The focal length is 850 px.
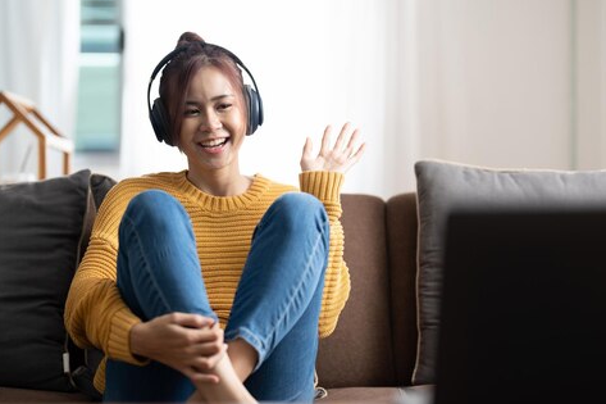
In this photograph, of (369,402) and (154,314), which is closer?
(154,314)

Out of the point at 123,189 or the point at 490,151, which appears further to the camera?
the point at 490,151

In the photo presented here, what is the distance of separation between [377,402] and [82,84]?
9.23 feet

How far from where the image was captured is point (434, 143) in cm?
385

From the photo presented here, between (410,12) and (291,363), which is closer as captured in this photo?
(291,363)

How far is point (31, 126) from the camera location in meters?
2.94

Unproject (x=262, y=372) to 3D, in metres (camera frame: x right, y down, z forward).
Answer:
(-0.06, 0.26, 1.31)

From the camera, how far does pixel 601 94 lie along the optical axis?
3.61 m

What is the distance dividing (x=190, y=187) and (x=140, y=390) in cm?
56

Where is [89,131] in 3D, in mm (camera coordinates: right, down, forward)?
(-999, -329, 3964)

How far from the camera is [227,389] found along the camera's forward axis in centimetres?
115

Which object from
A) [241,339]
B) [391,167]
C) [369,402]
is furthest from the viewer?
[391,167]

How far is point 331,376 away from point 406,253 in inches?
13.3

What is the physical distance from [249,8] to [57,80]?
3.05ft

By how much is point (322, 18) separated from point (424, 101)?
59 centimetres

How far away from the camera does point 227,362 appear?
3.81 feet

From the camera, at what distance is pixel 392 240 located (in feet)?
6.44

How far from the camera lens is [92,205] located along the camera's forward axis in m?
1.92

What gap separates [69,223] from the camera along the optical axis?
1.83m

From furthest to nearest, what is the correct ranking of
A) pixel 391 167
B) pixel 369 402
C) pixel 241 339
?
1. pixel 391 167
2. pixel 369 402
3. pixel 241 339

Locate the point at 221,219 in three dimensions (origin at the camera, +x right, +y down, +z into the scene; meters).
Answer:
(-0.16, 0.04, 1.68)

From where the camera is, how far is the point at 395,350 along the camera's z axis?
6.17 feet

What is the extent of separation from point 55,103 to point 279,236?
9.12 ft
